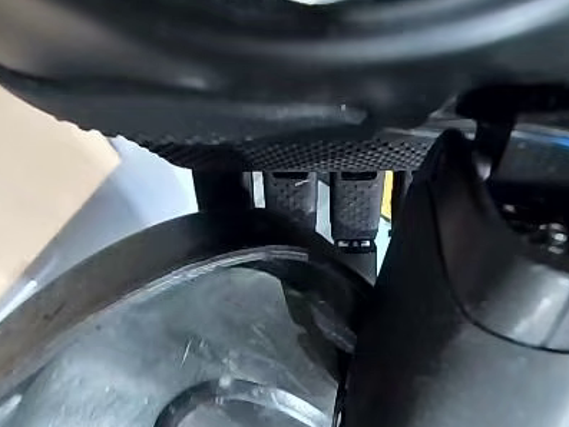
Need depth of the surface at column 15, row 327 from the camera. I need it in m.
0.103 metres.
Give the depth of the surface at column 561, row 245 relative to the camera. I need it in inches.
About 2.2 inches.
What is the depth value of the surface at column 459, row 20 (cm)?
Somewhere near 4.5 centimetres.
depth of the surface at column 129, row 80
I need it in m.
Around 0.059 metres.
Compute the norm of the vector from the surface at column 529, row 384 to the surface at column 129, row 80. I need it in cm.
They're about 6.7 centimetres apart.
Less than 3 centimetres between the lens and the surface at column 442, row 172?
no
